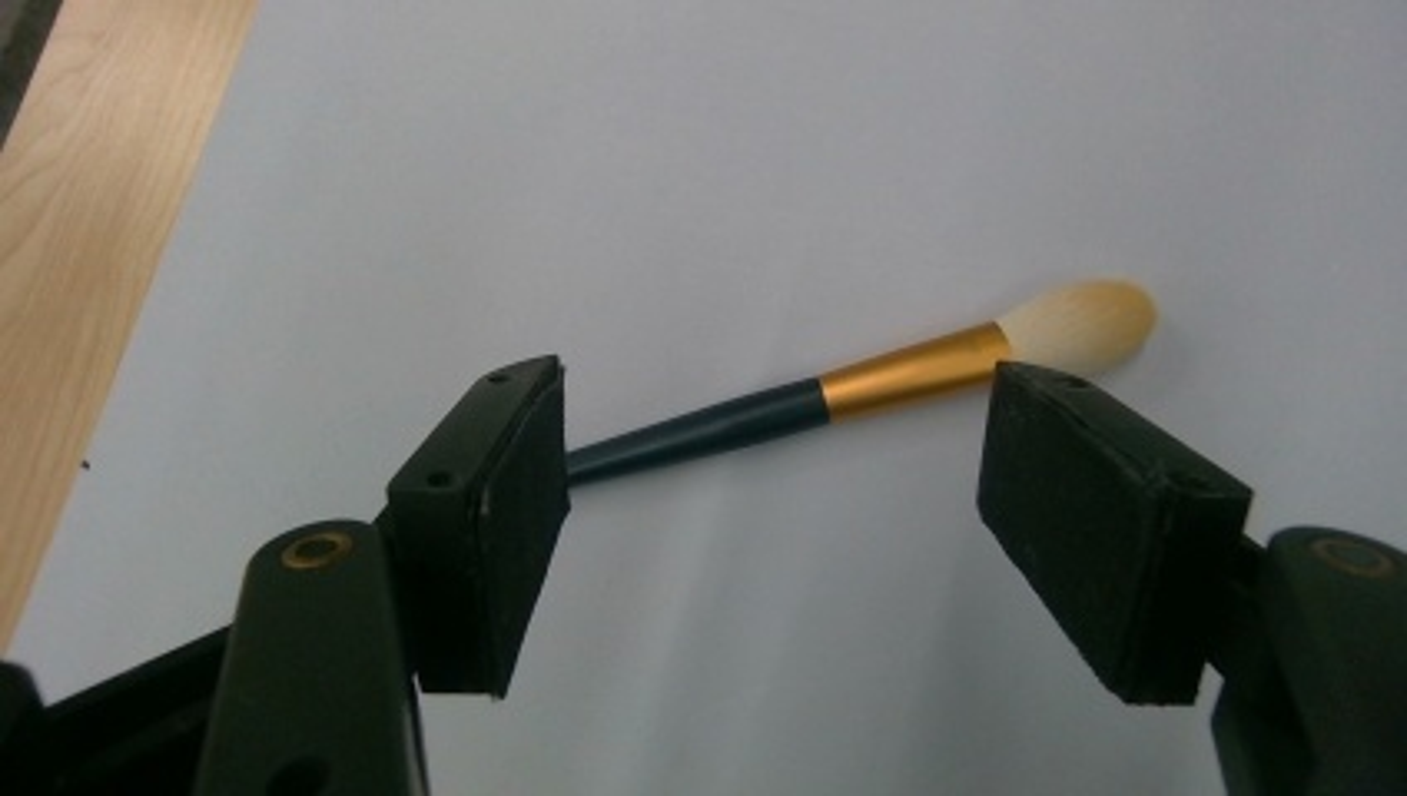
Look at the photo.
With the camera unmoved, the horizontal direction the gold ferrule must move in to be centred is left.
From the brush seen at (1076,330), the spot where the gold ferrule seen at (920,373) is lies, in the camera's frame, 3 centimetres left, 1 centimetre down and 1 centimetre forward.
